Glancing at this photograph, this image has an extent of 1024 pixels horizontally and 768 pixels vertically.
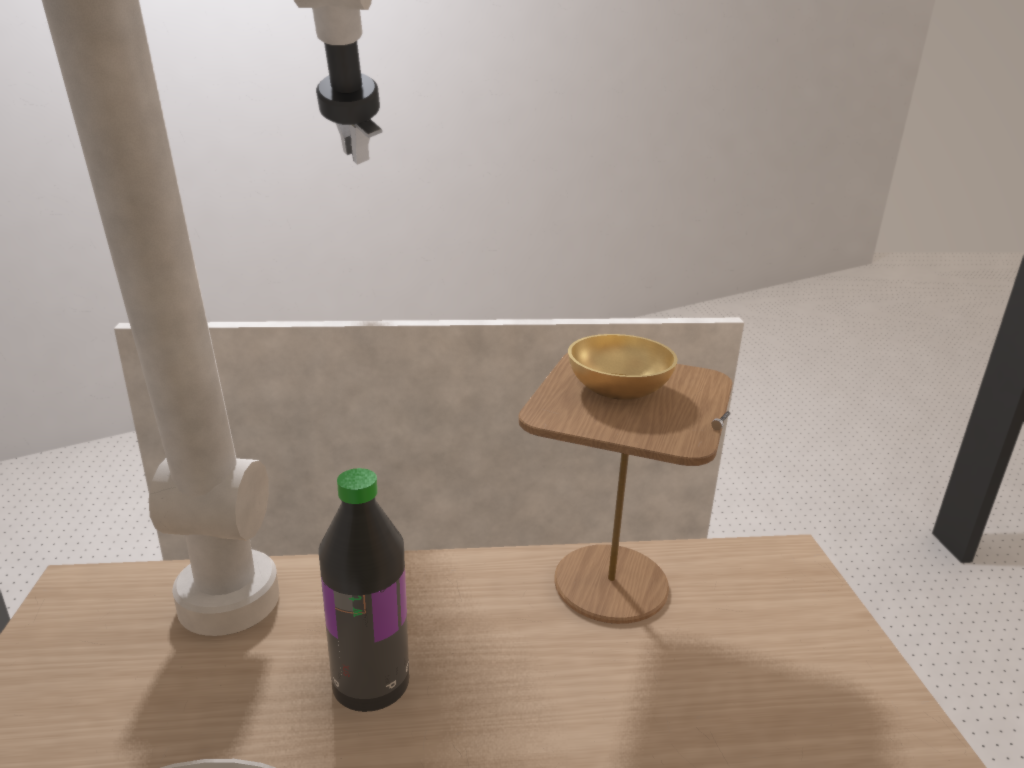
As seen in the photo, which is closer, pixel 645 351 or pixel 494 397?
pixel 645 351

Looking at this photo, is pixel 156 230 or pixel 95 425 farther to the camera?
pixel 95 425

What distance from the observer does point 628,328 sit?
3.512 ft

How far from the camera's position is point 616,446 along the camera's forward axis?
24.21 inches

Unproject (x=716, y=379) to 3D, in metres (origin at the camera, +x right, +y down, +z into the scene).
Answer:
(0.200, -0.004, 0.734)

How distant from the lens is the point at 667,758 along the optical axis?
604 millimetres

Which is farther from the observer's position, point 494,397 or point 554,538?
point 554,538

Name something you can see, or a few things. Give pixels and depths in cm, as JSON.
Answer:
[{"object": "bowl", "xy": [621, 361], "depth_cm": 73.5}]

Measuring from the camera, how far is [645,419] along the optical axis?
0.654 metres

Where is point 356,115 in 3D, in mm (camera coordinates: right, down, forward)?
(-201, -347, 973)

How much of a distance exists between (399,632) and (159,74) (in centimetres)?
236.0

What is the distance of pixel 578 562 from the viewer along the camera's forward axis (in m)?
0.810

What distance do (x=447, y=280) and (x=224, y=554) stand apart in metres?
2.650

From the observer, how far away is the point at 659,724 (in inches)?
24.92

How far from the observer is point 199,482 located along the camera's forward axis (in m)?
0.651

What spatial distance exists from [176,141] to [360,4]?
1.908 m

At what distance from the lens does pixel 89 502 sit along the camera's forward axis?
235.1cm

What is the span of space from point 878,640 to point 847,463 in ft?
7.053
